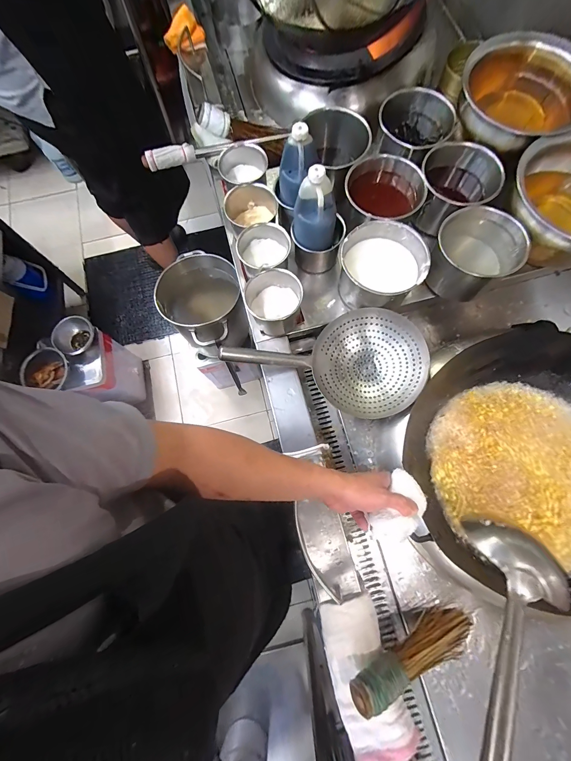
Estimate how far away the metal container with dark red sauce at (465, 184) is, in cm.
68.7
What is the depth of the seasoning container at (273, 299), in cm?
66.6
